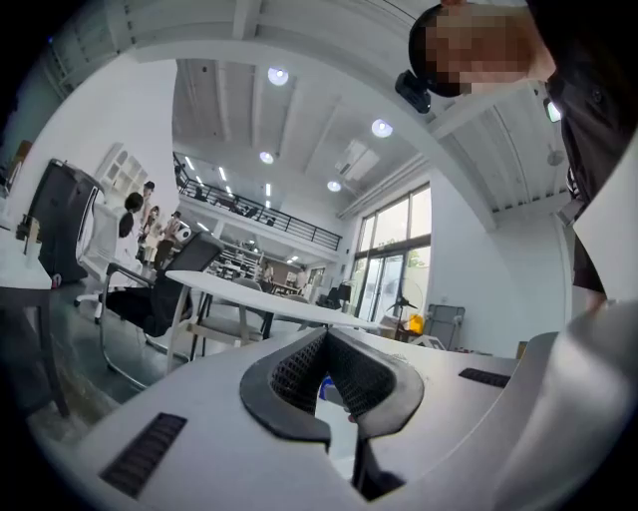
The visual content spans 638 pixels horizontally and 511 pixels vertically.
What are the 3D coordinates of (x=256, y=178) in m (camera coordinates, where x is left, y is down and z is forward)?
(2.613, -3.124, 5.543)

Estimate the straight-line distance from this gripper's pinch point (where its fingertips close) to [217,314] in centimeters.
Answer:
130.4

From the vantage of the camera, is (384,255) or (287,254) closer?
(384,255)

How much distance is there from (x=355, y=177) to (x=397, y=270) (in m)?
3.653

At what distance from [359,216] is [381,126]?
3.543 metres

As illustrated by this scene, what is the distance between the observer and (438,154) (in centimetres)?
107.9

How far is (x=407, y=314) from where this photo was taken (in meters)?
2.928

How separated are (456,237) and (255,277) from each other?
595.9cm

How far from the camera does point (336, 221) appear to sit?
687.9 centimetres

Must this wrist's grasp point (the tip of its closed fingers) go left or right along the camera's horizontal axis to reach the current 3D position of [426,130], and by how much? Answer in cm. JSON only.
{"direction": "right", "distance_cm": 92.6}

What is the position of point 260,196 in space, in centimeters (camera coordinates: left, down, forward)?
(254.9, -248.2, 596.5)

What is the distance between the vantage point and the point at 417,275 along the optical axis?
3168mm

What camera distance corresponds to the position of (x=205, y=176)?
513.5cm

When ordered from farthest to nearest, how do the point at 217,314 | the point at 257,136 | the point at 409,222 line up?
the point at 257,136, the point at 409,222, the point at 217,314

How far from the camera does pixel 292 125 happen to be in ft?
13.444

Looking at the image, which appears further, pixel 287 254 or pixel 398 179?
pixel 287 254

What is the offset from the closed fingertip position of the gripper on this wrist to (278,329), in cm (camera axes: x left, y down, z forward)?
(39.0, 64.2, 116.1)

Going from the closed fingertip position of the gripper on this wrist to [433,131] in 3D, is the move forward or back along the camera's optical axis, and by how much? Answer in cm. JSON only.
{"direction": "forward", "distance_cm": 84.4}

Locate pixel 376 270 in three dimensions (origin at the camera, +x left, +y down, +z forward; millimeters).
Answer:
(-1795, 543, 4649)

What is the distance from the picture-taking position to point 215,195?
5441mm

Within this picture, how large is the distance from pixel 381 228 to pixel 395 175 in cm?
185.6

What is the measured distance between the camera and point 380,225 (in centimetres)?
525.1

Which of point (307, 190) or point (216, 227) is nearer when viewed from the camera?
point (216, 227)

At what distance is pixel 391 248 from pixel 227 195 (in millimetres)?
6608

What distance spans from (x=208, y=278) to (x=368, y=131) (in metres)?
5.233

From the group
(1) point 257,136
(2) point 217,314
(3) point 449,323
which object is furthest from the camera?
(1) point 257,136

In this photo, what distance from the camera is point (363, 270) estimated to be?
515.2 centimetres
